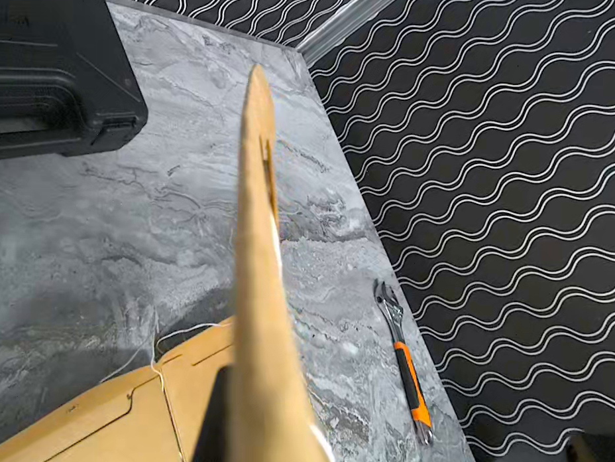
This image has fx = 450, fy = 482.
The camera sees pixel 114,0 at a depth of 50.1 cm.
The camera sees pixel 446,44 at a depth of 74.3 cm.
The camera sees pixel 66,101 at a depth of 33.5 cm.
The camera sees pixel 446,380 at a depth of 81.8 cm.
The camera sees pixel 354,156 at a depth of 86.5 cm.
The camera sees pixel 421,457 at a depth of 66.8 cm.
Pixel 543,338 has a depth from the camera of 72.5 cm.
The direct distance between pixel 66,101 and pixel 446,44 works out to 62.6 cm.
